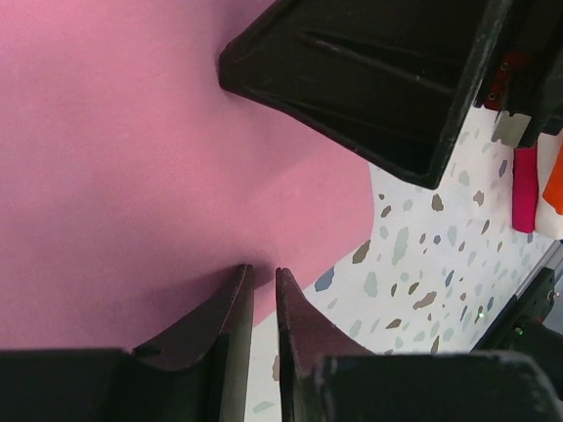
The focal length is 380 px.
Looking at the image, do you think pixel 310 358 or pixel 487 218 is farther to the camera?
pixel 487 218

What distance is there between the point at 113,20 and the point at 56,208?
0.184ft

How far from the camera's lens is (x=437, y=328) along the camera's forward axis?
332 mm

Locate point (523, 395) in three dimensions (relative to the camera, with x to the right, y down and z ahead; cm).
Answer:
(2.0, 1.5, 3.1)

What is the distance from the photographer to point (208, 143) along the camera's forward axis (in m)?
0.13

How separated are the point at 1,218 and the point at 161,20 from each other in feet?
0.24

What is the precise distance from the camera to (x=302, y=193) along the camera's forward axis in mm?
164

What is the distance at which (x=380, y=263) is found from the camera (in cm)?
25.9

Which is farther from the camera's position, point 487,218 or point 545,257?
point 545,257

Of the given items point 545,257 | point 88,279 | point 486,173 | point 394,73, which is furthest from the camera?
point 545,257

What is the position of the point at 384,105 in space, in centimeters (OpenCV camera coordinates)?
(2.8, -2.8, 10.2)

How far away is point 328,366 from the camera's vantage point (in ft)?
0.11

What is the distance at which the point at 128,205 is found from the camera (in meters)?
0.12

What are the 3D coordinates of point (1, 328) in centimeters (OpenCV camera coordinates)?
(-8.1, 3.4, 11.0)

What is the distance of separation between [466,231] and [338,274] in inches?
5.89

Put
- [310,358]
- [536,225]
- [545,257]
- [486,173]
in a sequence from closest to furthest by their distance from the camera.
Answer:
[310,358], [486,173], [536,225], [545,257]

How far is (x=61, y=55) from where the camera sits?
0.333 ft

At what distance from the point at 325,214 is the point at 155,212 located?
8.0 centimetres

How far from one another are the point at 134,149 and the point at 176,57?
3.2 centimetres

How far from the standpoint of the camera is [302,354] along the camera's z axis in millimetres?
68

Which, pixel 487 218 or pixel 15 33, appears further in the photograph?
pixel 487 218

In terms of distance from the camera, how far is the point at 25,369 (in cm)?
3.2

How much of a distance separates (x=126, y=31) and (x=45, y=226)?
0.199ft
